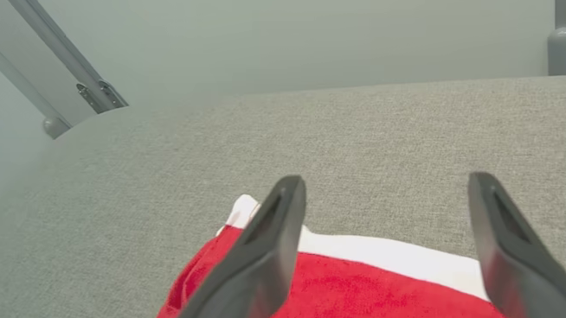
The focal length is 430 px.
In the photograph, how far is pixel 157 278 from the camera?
12.17 inches

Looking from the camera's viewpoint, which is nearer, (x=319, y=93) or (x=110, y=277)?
(x=110, y=277)

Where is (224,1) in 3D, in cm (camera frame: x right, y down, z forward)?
(-9.7, -27.1, 75.6)

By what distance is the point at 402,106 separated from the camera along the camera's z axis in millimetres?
351

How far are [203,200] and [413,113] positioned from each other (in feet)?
0.590

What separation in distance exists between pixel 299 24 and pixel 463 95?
0.441 metres

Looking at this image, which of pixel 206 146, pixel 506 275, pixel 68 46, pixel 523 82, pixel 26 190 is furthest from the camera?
pixel 68 46

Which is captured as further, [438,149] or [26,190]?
[26,190]

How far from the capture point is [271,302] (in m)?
0.086

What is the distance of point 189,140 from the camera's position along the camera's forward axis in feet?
1.441

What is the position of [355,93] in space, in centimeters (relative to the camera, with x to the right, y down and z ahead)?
(6.9, -6.3, 40.4)

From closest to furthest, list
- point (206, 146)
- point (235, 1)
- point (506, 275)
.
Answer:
point (506, 275) < point (206, 146) < point (235, 1)

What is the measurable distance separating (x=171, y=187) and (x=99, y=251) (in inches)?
2.80

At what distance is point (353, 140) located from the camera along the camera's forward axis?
332 millimetres

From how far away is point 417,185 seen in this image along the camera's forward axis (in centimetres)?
26.8

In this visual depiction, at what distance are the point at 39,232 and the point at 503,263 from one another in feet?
1.434

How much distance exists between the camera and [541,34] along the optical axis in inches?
21.46

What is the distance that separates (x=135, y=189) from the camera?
1.339ft

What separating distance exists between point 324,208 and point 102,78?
94.0 centimetres

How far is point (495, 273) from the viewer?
3.05 inches

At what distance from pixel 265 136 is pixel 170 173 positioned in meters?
0.090

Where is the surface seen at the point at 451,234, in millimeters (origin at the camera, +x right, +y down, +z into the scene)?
(95, 43, 229)

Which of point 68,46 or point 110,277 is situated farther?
point 68,46
